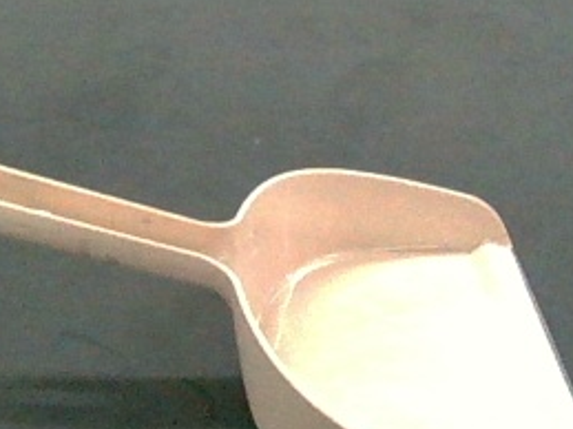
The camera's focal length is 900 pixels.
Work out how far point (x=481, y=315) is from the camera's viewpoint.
About 46.3 centimeters from the camera.
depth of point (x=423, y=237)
Approximately 51.3 centimeters.
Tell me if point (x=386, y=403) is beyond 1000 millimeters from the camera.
No
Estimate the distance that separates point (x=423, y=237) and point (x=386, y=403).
Looks like 13.8 centimeters.
